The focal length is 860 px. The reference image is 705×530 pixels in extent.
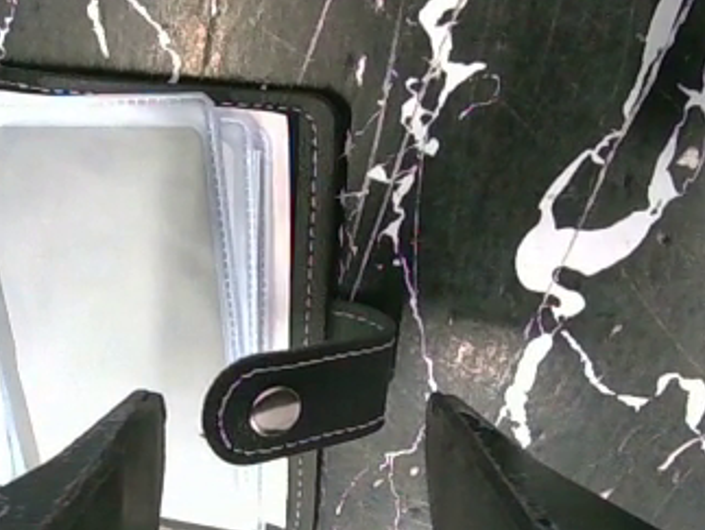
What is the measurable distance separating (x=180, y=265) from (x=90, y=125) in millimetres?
31

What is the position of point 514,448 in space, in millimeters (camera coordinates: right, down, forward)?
(22, 25, 117)

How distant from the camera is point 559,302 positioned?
0.543 ft

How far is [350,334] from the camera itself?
17.3cm

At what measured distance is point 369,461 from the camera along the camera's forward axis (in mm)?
186

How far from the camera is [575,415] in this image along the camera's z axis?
0.568ft

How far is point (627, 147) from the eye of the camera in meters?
0.154

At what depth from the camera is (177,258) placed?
16.5cm

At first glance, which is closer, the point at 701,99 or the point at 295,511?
the point at 701,99

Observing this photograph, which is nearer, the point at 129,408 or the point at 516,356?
the point at 129,408

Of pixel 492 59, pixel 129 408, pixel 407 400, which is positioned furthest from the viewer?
pixel 407 400

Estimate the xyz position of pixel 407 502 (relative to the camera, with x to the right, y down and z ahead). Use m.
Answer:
(0.012, 0.053, 0.188)

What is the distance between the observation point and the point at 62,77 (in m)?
0.166

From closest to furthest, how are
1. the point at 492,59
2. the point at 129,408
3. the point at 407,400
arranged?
the point at 129,408, the point at 492,59, the point at 407,400

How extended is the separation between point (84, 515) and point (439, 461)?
0.059 meters

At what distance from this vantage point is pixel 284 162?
160mm

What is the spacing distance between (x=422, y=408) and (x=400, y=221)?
0.041 meters

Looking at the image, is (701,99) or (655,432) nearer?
(701,99)

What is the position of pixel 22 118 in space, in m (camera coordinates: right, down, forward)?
(-0.063, -0.028, 0.162)

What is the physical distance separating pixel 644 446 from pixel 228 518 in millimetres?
92

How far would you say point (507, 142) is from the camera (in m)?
0.157

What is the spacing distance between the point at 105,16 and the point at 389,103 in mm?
57
